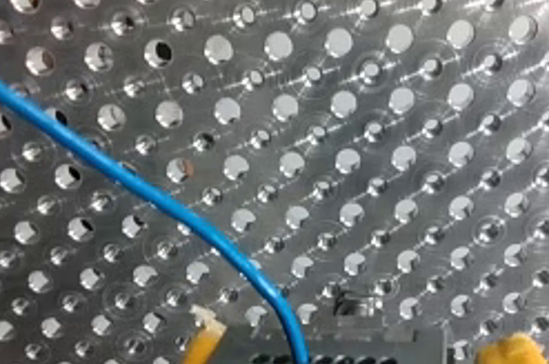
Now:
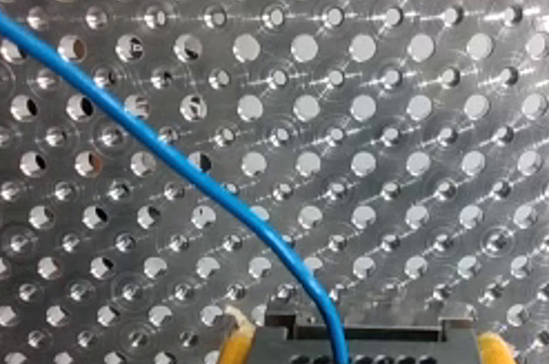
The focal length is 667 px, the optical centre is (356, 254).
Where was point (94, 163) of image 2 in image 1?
[75, 174]
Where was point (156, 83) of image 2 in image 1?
[129, 91]
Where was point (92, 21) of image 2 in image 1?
[57, 31]
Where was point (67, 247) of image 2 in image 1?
[55, 260]
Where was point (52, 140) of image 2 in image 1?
[29, 155]
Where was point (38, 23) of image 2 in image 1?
[3, 37]
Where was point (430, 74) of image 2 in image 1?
[410, 65]
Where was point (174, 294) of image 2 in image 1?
[166, 300]
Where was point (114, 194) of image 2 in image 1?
[97, 205]
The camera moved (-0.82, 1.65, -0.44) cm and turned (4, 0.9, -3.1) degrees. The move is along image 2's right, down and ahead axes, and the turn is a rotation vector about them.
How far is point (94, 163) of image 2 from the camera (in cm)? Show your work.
In image 1: (75, 174)
Lens distortion: small
Corrected for the turn = (75, 174) rotated by (-4, -0.9, 3.1) degrees = (68, 205)
Parallax in y = 205 − 163 = 42 px
Pixels from centre = 205 − 254 = -49 px
Depth = (focal length × move down − pixels from centre × move ahead) / parallax = (667 × 1.65 − (-49) × (-0.44)) / 42 = (1100.55 − 21.56) / 42 = 1078.99 / 42 = 25.7 cm
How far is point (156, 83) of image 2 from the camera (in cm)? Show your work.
In image 1: (129, 91)
Lens distortion: small
Corrected for the turn = (129, 91) rotated by (-4, -0.9, 3.1) degrees = (129, 127)
Parallax in y = 127 − 83 = 44 px
Pixels from centre = 127 − 254 = -127 px
Depth = (focal length × move down − pixels from centre × move ahead) / parallax = (667 × 1.65 − (-127) × (-0.44)) / 44 = (1100.55 − 55.88) / 44 = 1044.67 / 44 = 23.7 cm
